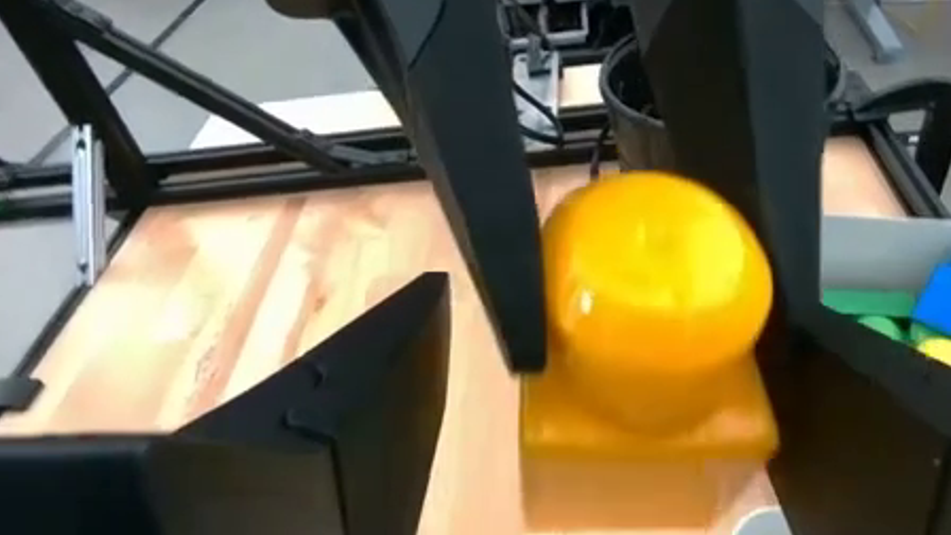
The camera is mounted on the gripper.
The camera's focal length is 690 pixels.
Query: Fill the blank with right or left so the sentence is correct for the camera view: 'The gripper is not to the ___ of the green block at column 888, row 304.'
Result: right
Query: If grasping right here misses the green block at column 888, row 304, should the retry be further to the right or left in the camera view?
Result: right
